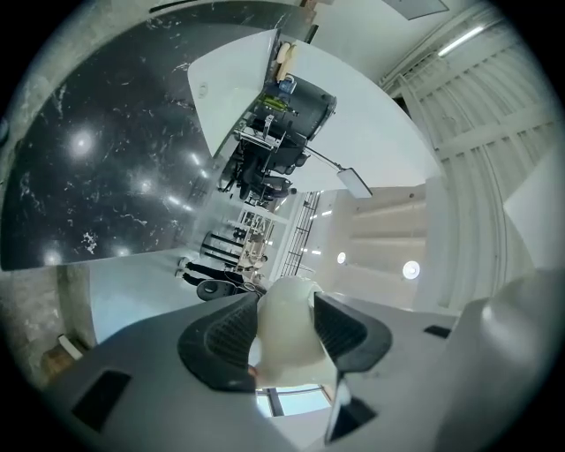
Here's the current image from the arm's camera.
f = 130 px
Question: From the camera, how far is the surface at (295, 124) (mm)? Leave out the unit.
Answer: 1384

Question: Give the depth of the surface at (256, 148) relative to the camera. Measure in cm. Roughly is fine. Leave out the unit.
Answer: 156

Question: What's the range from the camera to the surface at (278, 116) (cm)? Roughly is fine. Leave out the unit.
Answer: 130

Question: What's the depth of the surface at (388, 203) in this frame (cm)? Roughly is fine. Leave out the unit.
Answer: 493

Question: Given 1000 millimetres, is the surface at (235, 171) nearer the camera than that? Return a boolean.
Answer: False

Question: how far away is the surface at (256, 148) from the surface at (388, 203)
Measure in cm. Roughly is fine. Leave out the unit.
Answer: 600

